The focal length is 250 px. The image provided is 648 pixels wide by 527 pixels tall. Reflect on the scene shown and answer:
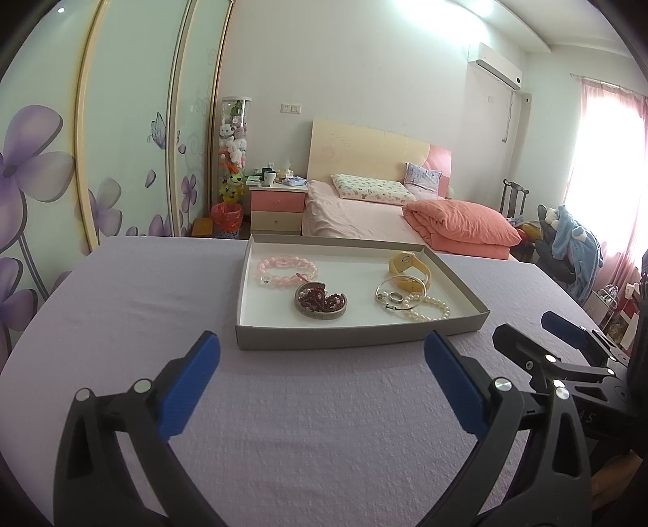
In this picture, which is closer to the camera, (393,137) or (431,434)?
(431,434)

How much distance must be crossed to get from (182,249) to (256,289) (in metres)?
0.180

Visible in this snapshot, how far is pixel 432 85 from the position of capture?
1.839m

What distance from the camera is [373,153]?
2095 millimetres

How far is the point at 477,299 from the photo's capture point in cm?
31.7

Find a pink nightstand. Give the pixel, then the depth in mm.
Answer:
[278,209], 1952 mm

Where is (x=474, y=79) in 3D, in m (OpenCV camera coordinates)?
(1.686, -2.067, 1.796)

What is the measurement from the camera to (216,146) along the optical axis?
1.867 m

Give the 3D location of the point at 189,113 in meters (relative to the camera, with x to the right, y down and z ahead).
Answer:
(-0.889, -1.007, 1.259)

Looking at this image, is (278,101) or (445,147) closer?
(278,101)

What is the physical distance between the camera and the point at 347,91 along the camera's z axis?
5.986ft

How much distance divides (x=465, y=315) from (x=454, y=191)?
2.654 metres

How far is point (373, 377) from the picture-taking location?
228 millimetres

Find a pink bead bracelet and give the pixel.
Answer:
(286, 270)

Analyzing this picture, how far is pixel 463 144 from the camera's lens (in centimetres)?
220.2

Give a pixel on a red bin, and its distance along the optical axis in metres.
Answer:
(227, 219), 1.778 metres

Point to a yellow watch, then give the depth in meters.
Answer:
(406, 264), 0.405 meters

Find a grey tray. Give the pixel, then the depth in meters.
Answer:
(344, 339), 0.247 meters

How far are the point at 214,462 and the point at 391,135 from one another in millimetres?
2450

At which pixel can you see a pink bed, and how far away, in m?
(385, 215), 1.657 m

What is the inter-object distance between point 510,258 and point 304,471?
183.9 cm

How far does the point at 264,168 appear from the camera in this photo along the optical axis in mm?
1985

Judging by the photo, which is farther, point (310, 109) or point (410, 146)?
point (410, 146)
